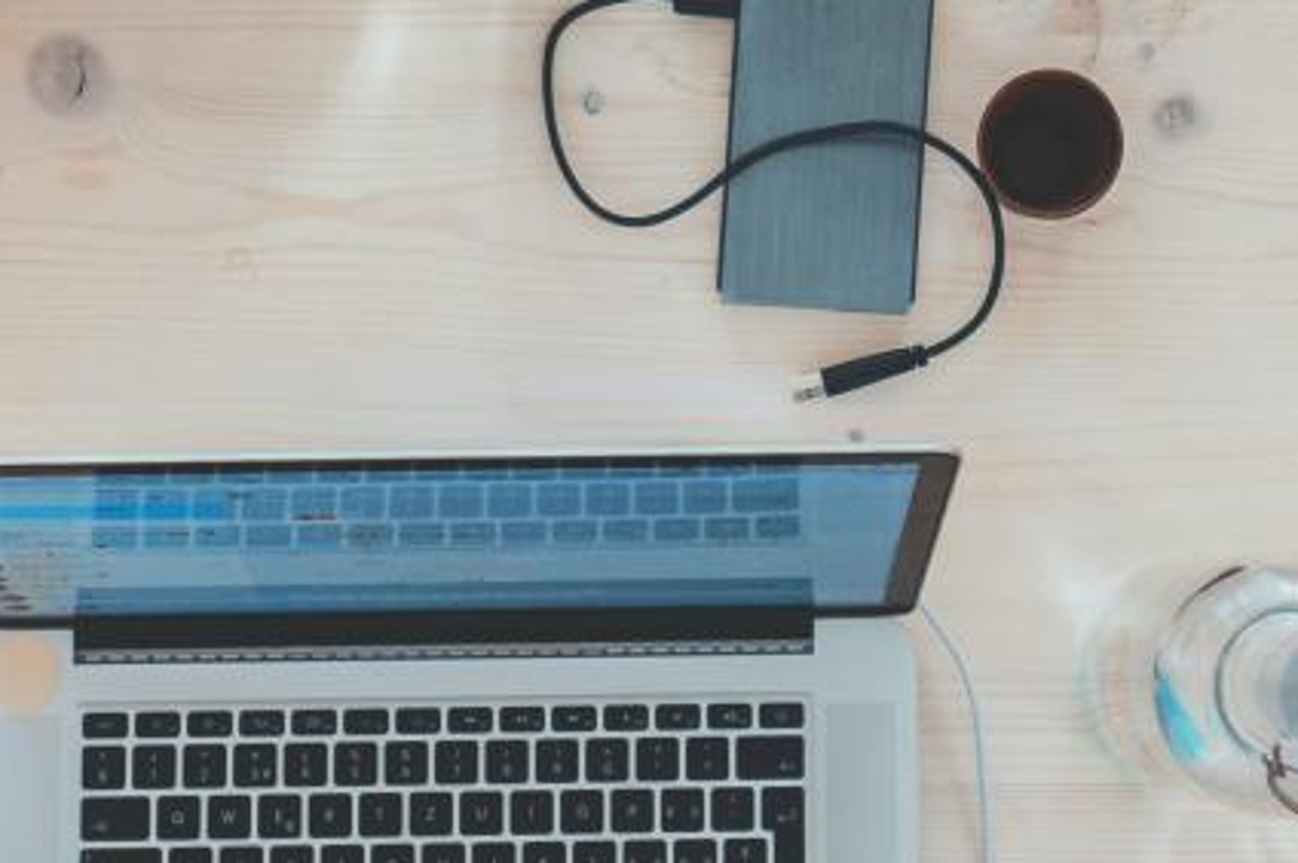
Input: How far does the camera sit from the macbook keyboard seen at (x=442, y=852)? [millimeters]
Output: 1046 mm.
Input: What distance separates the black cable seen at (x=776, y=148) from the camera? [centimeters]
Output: 109.7 cm.
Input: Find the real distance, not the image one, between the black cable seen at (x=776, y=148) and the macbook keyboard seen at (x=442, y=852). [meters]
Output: 0.297 m.
